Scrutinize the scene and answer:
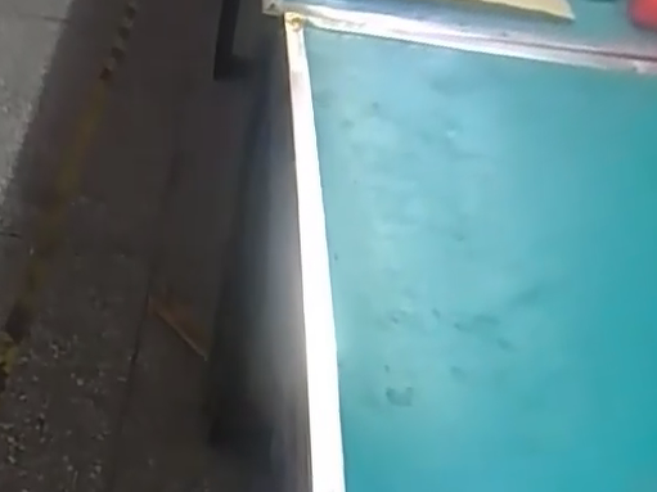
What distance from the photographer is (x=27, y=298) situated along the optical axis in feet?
4.360

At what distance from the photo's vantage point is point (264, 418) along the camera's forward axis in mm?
1205

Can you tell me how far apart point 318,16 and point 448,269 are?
0.397 metres

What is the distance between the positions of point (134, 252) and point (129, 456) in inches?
20.51

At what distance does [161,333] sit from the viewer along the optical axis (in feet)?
4.398

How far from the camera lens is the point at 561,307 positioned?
55.1cm

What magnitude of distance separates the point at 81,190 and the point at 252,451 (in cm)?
72.2

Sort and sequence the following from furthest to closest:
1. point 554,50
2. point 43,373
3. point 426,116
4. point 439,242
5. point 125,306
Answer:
point 125,306, point 43,373, point 554,50, point 426,116, point 439,242

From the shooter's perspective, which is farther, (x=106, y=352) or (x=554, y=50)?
(x=106, y=352)

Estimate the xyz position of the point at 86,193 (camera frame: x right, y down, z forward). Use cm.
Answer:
(-52.3, -11.6, 157.1)

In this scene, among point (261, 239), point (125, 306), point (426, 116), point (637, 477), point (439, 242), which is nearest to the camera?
point (637, 477)

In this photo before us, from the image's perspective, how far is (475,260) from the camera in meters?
0.577

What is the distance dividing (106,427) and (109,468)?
73 millimetres

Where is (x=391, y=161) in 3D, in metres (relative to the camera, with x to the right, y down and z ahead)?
(0.049, -0.070, 0.658)

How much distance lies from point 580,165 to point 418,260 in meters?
0.214

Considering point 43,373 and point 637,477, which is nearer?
point 637,477

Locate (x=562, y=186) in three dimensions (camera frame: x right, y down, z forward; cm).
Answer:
(18.5, -4.5, 66.2)

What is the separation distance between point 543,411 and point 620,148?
0.341 meters

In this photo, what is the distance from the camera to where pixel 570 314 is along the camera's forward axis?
54.9cm

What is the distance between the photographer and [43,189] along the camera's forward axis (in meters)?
1.531

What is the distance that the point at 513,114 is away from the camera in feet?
2.519

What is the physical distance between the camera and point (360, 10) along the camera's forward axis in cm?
86.3

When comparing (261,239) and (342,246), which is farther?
(261,239)
